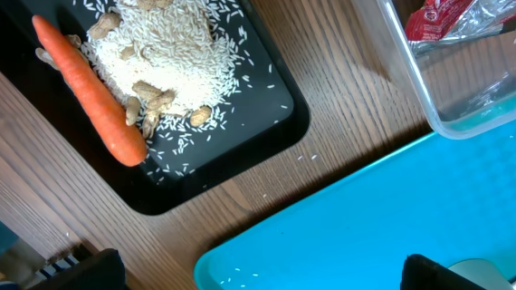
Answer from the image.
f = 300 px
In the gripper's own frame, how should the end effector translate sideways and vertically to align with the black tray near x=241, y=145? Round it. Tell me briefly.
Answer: The gripper should go 2cm to the left and 4cm down.
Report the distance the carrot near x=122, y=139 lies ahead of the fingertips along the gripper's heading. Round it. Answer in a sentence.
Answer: To be level with the carrot, the gripper must still advance 17cm.
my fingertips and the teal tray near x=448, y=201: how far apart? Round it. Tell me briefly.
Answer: The teal tray near x=448, y=201 sits 29cm from the gripper's fingertips.
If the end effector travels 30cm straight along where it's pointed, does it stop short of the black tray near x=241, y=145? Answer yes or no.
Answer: no
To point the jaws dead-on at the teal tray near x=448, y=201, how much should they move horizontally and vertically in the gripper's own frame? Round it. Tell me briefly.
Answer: Shift 20cm to the right and 10cm down.
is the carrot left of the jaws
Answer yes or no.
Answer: yes
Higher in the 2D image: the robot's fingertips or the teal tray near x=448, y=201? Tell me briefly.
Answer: In the 2D image, the teal tray near x=448, y=201 appears higher than the robot's fingertips.
